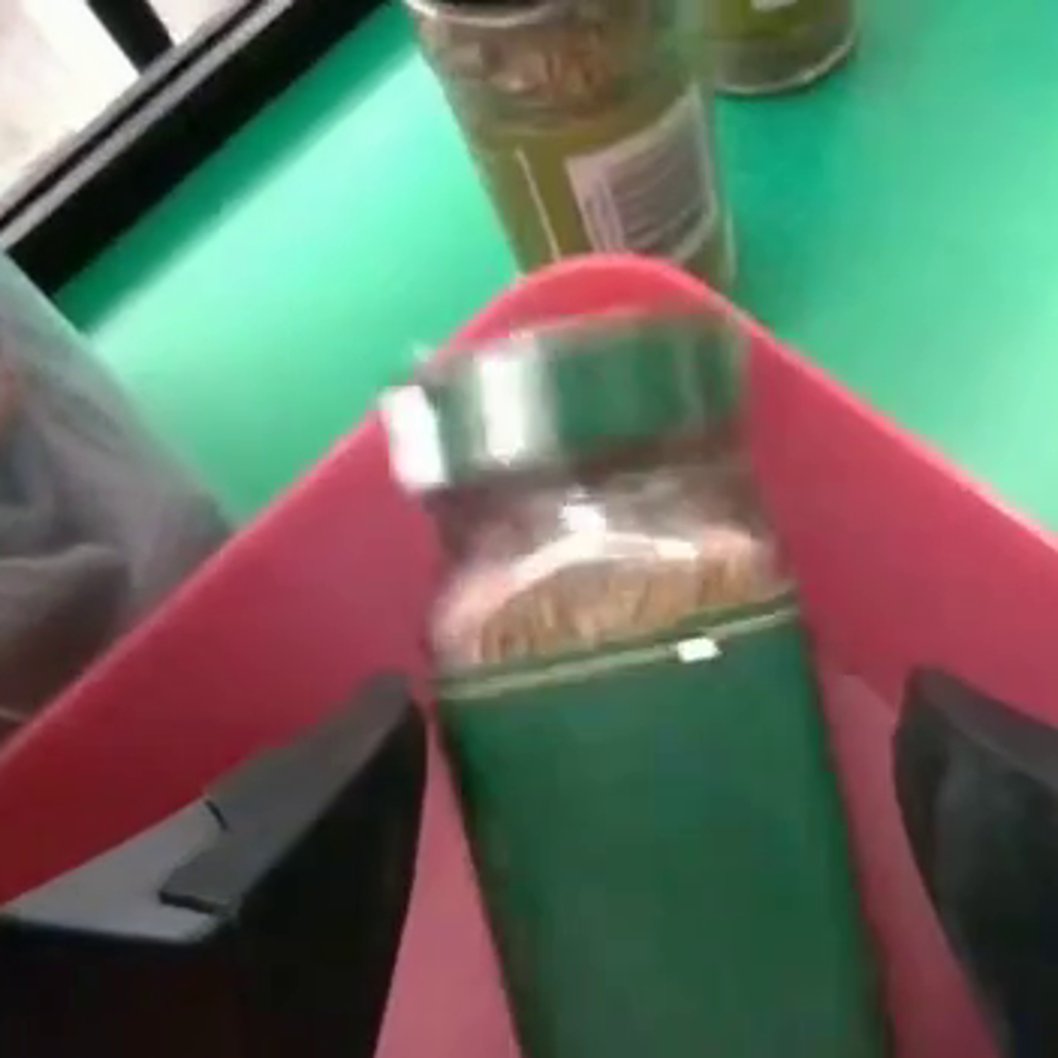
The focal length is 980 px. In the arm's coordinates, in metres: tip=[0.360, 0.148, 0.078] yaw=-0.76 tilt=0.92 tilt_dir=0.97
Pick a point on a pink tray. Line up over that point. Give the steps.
Pink tray: pixel (1041, 631)
Where the gripper would land: (657, 721)
Error right in the image ~ 0.043 m
Error up in the image ~ 0.008 m
Image right, in the arm's axes = (cos(yaw), sin(yaw)) = (cos(-0.76), sin(-0.76)) = (0.725, -0.689)
Image up, in the arm's axes = (-sin(yaw), cos(yaw)) = (0.689, 0.725)
Move = error right * image right + error up * image up = 0.043 * (0.725, -0.689) + 0.008 * (0.689, 0.725) = (0.037, -0.024) m
Target = tip + move = (0.360, 0.148) + (0.037, -0.024) = (0.397, 0.124) m
Distance to move = sqrt(0.037**2 + (-0.024)**2) = 0.044 m
Lined up before moving (within 0.02 m)? 0.044 >= 0.02, so no
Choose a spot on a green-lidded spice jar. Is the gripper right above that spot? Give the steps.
Green-lidded spice jar: pixel (604, 574)
Where the gripper would land: (657, 721)
Error right in the image ~ -0.002 m
Error up in the image ~ 0.008 m
Image right, in the arm's axes = (cos(yaw), sin(yaw)) = (cos(-0.76), sin(-0.76)) = (0.725, -0.689)
Image up, in the arm's axes = (-sin(yaw), cos(yaw)) = (0.689, 0.725)
Move = error right * image right + error up * image up = -0.002 * (0.725, -0.689) + 0.008 * (0.689, 0.725) = (0.004, 0.007) m
Target = tip + move = (0.360, 0.148) + (0.004, 0.007) = (0.364, 0.155) m
Distance to move = sqrt(0.004**2 + 0.007**2) = 0.008 m
Lined up (within 0.02 m)? 0.008 < 0.02, so yes
